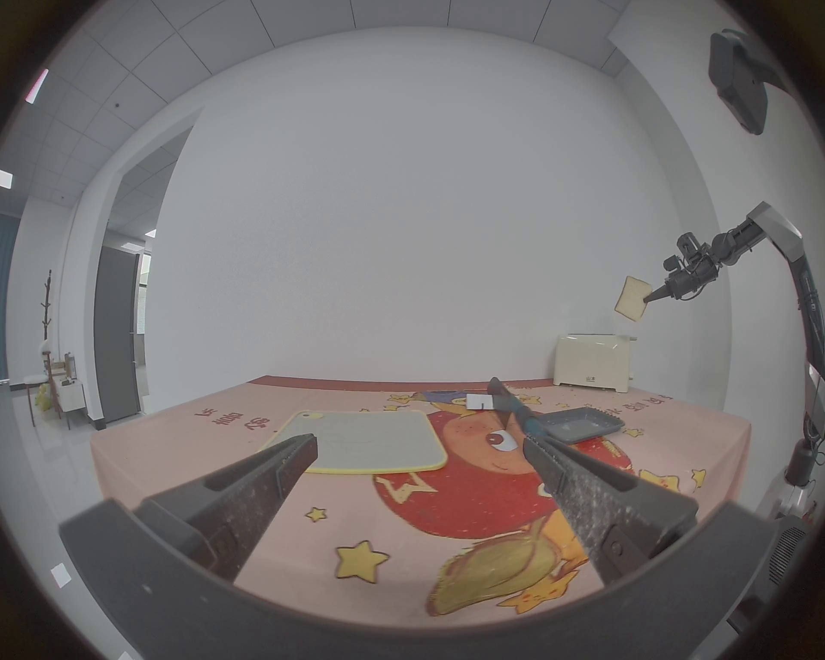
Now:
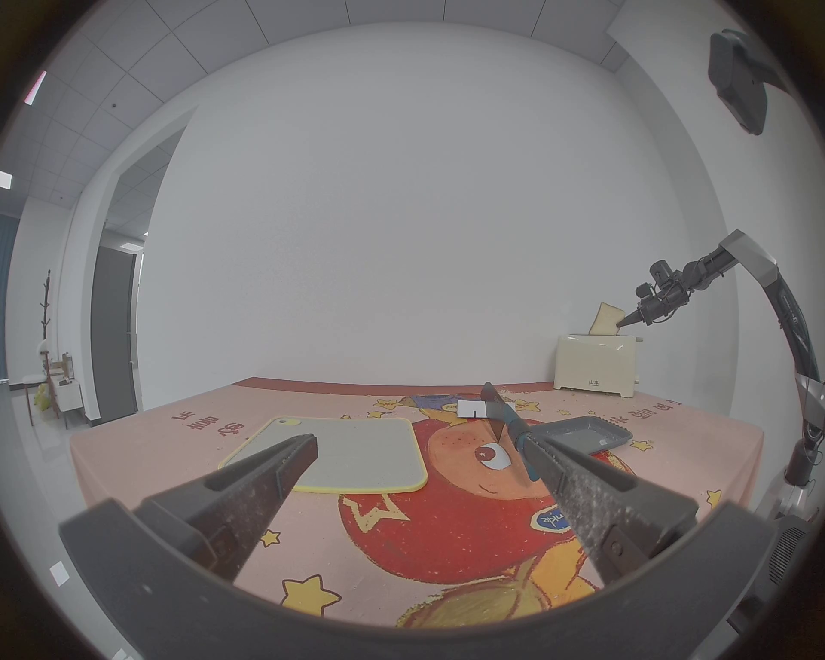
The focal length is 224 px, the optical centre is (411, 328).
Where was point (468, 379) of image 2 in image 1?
[474, 375]
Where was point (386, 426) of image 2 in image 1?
[404, 417]
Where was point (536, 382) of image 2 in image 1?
[537, 378]
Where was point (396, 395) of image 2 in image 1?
[408, 391]
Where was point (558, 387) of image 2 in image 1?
[558, 383]
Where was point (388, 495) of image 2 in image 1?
[415, 473]
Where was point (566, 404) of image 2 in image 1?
[565, 398]
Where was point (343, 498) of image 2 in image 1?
[376, 477]
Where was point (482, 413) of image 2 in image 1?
[489, 405]
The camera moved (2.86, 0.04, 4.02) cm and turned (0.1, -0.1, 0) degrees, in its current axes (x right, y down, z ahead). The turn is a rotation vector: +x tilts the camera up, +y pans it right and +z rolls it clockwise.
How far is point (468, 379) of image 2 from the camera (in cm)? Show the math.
Match in image 1: (474, 375)
Lens distortion: small
Corrected for the turn = (474, 375) rotated by (-0.1, 0.1, 0) degrees = (474, 375)
Shift in x = 474 - 468 = 6 px, too small to triangulate
Depth ≈ 65.0 cm
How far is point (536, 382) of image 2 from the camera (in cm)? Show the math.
Match in image 1: (537, 378)
Lens distortion: too large to triangulate
Depth ≈ 64.9 cm
